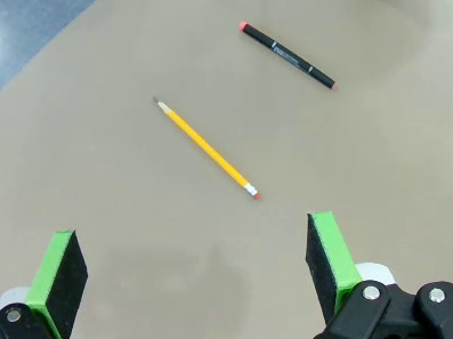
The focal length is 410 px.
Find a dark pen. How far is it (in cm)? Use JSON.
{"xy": [289, 55], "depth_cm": 47.7}
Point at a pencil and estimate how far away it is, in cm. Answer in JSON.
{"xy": [207, 151], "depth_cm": 44.3}
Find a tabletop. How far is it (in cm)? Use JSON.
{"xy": [415, 178], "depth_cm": 42.7}
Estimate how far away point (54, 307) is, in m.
0.104
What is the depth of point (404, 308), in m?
0.089
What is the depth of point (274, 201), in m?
0.426
